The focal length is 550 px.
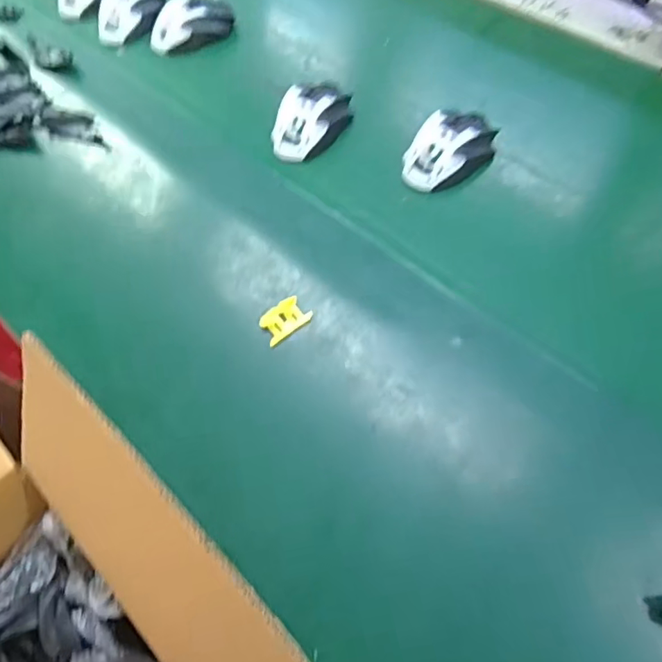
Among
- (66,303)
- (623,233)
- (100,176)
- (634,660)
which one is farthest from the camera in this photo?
(623,233)

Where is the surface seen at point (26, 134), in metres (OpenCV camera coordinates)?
(-0.358, -0.231, 0.646)

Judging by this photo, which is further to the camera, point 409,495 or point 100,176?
point 100,176

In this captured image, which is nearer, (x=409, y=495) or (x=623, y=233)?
(x=409, y=495)

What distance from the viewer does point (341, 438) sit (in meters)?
0.469

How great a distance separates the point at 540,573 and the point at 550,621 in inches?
1.29

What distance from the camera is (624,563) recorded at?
0.412 m

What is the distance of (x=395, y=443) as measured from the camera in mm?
465

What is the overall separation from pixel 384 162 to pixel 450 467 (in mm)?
329

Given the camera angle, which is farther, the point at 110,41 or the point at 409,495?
the point at 110,41

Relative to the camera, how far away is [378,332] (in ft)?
1.582

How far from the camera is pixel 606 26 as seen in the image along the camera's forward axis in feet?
2.200

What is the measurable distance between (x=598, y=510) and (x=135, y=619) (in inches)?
15.59

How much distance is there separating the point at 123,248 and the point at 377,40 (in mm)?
437

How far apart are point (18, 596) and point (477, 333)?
0.544m

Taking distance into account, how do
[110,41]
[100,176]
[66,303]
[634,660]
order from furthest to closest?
[110,41] → [100,176] → [66,303] → [634,660]

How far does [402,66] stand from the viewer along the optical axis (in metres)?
0.733

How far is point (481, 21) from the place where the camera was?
0.674 metres

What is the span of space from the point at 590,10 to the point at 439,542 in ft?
2.173

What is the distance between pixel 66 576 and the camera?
0.593 meters

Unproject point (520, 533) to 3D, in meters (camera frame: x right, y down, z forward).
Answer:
(0.150, 0.161, 0.436)

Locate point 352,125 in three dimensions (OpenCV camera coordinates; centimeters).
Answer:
(2.5, -23.9, 64.2)

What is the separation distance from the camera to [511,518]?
442 mm
